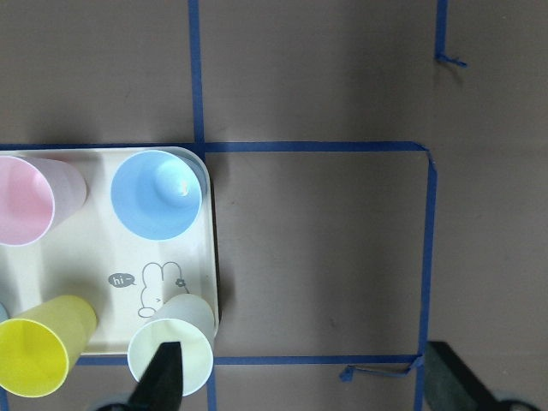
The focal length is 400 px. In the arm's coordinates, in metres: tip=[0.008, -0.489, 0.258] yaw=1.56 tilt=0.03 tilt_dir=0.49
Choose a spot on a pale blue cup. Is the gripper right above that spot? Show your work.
Pale blue cup: pixel (155, 187)
Where the gripper would land: (286, 226)
Offset right in the image ≈ -0.133 m
Offset up in the image ≈ 0.046 m
Image right, in the arm's axes = (cos(yaw), sin(yaw)) = (cos(1.56), sin(1.56)) = (0.011, 1.000)
Image up, in the arm's axes = (-sin(yaw), cos(yaw)) = (-1.000, 0.011)
Move = offset right × image right + offset up × image up = -0.133 × (0.011, 1.000) + 0.046 × (-1.000, 0.011) = (-0.047, -0.132) m
New position = tip + move = (0.008, -0.489) + (-0.047, -0.132) = (-0.039, -0.621) m
Length of the move = √((-0.047)² + (-0.132)²) = 0.140 m
Lined up (within 0.02 m)? 0.140 ≥ 0.02, so no
